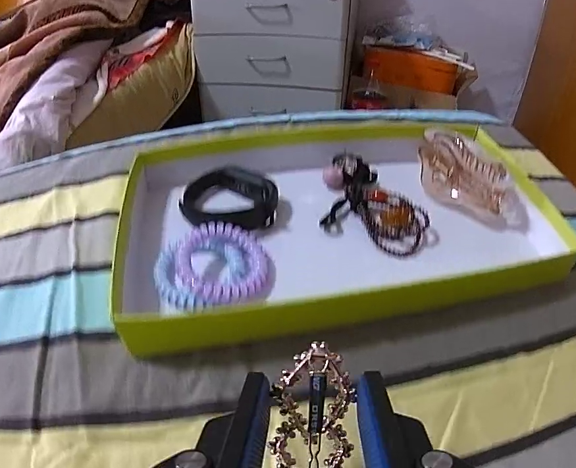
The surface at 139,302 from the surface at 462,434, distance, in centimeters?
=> Approximately 18.1 centimeters
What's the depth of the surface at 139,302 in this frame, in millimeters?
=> Approximately 211 millimeters
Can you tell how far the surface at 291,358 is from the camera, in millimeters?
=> Approximately 194 millimeters
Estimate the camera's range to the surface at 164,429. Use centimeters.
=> Approximately 16.6 centimeters
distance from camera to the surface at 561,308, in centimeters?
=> Approximately 21.4 centimeters
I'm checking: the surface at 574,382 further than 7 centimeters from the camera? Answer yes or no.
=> Yes
